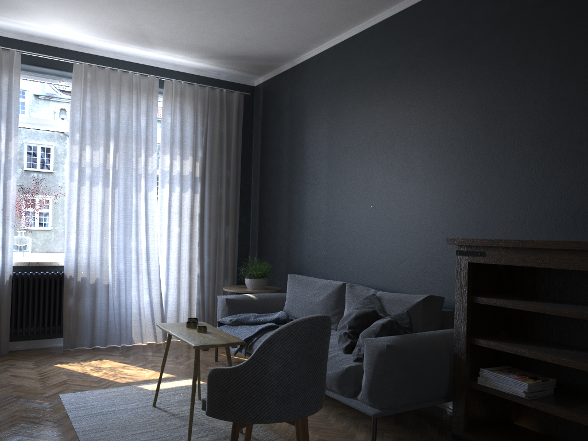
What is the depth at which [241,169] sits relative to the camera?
19.9 ft

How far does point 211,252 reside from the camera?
5.66m

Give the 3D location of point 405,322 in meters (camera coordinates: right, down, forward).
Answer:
(0.72, 0.60, 3.26)

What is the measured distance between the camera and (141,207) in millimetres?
5212

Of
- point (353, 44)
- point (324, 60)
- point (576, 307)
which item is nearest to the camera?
point (576, 307)

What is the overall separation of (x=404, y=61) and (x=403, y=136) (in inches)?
22.9

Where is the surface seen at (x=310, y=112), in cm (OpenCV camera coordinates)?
(17, -116, 507)

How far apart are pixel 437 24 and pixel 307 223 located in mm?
2182

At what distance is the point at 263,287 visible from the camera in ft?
16.6

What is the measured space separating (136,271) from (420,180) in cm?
303

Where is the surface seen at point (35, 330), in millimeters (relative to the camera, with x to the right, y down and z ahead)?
(-2430, 956, 4783)

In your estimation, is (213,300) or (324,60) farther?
(213,300)

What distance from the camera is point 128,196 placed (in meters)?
5.15

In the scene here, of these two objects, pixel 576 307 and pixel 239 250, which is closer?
pixel 576 307

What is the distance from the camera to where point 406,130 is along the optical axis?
3.91 metres

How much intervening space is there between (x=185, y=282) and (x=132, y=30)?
8.40 feet

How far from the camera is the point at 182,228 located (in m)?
5.46

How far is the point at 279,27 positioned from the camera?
4522mm

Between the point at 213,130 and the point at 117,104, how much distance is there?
1059 mm

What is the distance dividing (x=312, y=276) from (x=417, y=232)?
57.3 inches

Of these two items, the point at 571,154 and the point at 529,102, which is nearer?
the point at 571,154

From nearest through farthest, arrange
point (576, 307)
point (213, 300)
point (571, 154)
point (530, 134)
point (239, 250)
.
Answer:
point (576, 307), point (571, 154), point (530, 134), point (213, 300), point (239, 250)

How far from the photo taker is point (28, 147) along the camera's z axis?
16.7 ft
